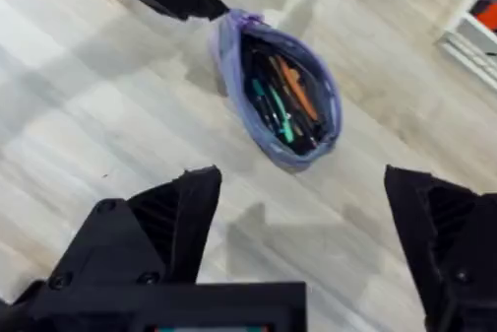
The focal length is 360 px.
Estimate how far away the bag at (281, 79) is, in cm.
41.2
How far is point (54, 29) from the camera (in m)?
0.465
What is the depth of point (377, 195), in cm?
48.8
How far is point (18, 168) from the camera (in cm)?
43.4
